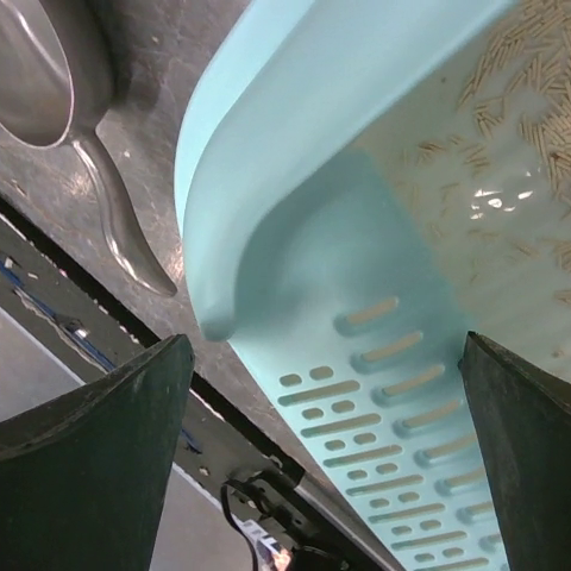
Robot self-check: advance 35 cm in gripper direction; still short of the scoop? Answer yes or no.
No.
How much lateral travel brings the tool tip in line with the scoop?
16.2 cm to the left.
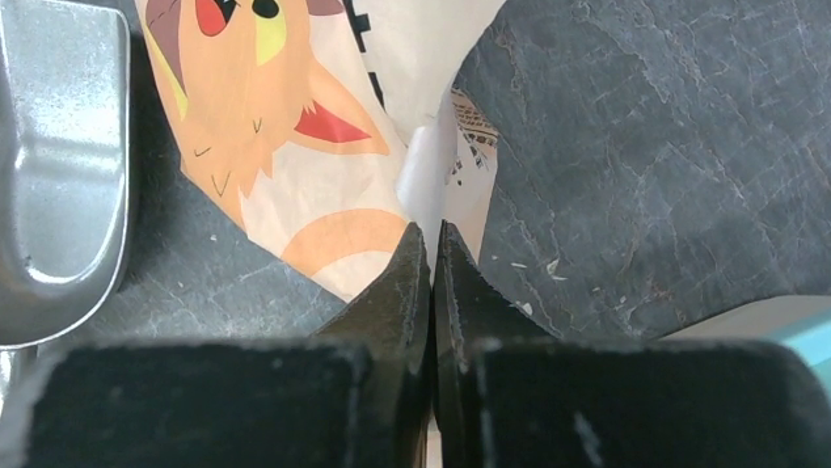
Robot self-check: advance 10 cm in gripper direction; still short of the scoop? Answer yes or no.
No.
How much lateral travel brings the tool tip in line with the scoop?
18.6 cm to the left.
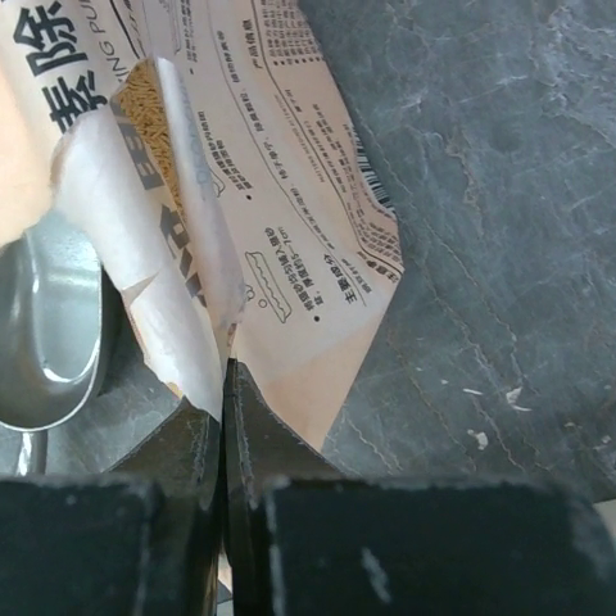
Robot self-check: advance 30 cm in gripper direction; still short of the scoop? Answer yes or no.
No.
How much lateral travel brings the tool tip in line with the scoop?
10.3 cm to the left.
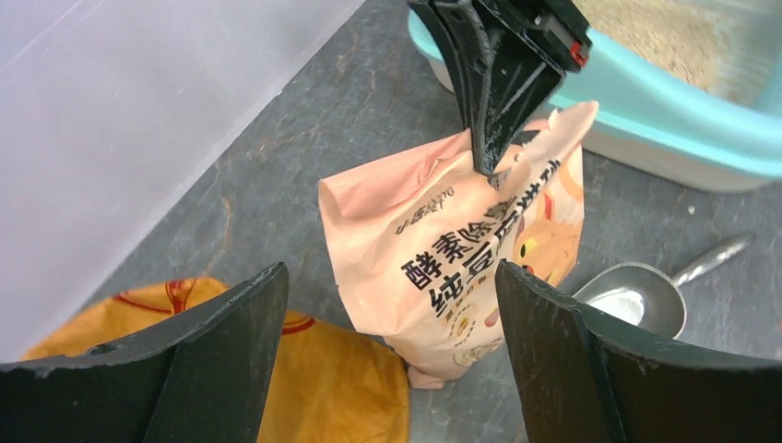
Robot self-check: advance 10 cm in gripper direction; still short of the litter box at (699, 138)? Answer yes or no.
Yes.
How much lateral travel brings the tool tip in line with the litter box?
27.7 cm to the right.
